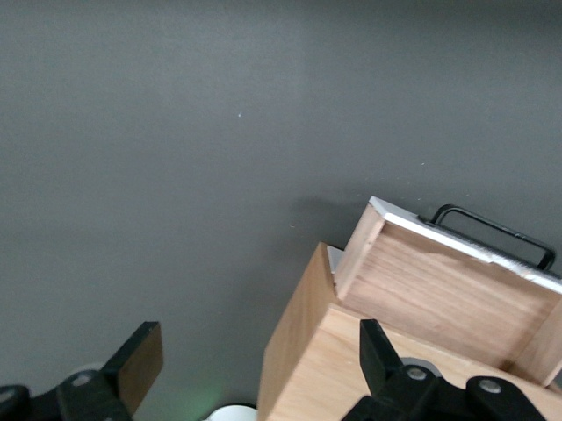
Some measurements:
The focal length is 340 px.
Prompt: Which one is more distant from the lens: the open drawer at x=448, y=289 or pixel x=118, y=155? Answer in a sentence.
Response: Comparing the open drawer at x=448, y=289 with pixel x=118, y=155, the object at greater depth is pixel x=118, y=155.

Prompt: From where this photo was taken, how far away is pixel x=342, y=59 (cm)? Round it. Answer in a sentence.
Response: The scene depth at pixel x=342, y=59 is 51 cm.

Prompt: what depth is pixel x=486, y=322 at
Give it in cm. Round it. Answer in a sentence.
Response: Pixel x=486, y=322 appears at a camera distance of 49 cm.

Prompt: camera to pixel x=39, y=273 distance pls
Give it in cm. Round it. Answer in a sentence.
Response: The z-distance from the camera to pixel x=39, y=273 is 64 cm.

